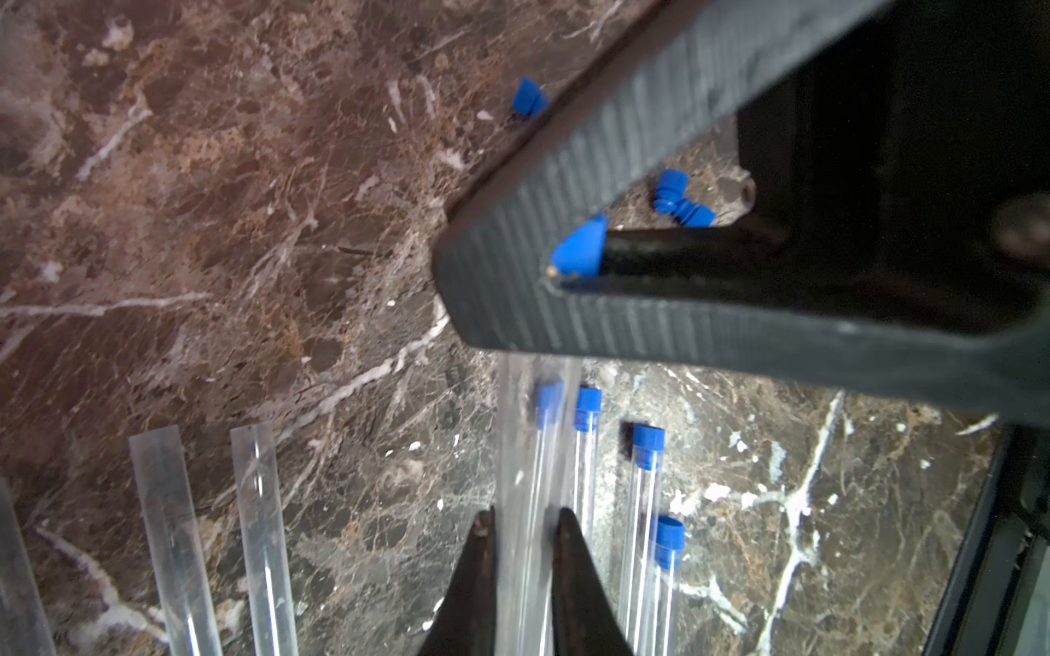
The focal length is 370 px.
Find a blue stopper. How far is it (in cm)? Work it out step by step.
Position in the image: (588, 402)
Edge pixels: (584, 431), (591, 388)
Size in the image = sqrt((591 - 584)^2 + (431 - 388)^2) = 44 px
True size ≈ 2.0 cm
Distance from the camera = focal length * true size / size in the image = 370 * 2.0 / 44 = 16.8 cm
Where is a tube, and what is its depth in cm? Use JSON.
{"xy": [249, 438], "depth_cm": 16.4}
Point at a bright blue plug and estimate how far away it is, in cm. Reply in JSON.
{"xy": [526, 94], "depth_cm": 19.3}
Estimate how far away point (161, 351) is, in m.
0.162
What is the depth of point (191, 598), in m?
0.155
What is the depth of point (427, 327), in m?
0.183
